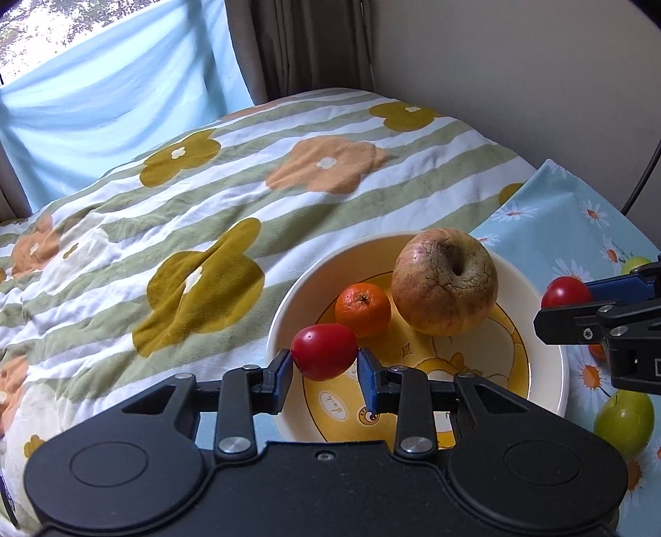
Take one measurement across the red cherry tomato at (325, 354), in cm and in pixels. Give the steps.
True span ~ 2.7 cm
Edge pixels: (319, 324), (331, 378)
Apparent span = sqrt((331 - 319)**2 + (378 - 324)**2) = 55 px
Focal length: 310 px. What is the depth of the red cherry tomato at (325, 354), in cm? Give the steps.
Depth = focal length * true span / apparent span = 310 * 2.7 / 55 = 15.2 cm
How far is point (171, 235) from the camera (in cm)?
60.1
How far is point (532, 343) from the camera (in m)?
0.183
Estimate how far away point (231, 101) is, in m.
1.173
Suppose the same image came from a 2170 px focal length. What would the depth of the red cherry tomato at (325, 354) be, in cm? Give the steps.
Depth = focal length * true span / apparent span = 2170 * 2.7 / 55 = 106.5 cm
